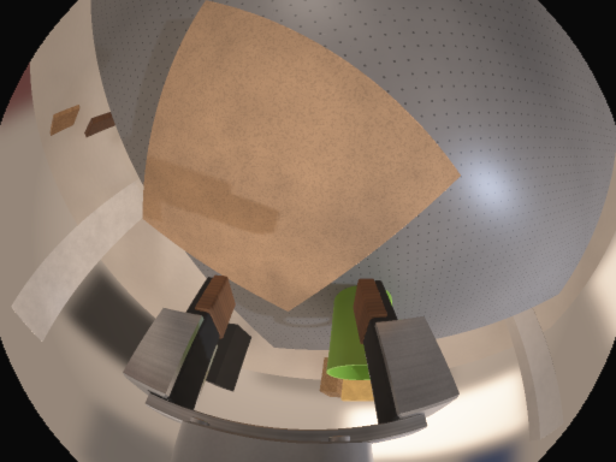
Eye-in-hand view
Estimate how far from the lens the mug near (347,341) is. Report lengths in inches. About 7.5 inches from the camera.
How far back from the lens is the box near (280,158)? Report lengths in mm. 114 millimetres.
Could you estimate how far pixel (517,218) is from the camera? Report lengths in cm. Close to 14.7 centimetres.
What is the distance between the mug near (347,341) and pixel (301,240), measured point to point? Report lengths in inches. Straight line: 5.0 inches.
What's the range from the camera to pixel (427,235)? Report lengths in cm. 18.6 centimetres, roughly.
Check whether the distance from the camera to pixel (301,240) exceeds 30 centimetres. nope
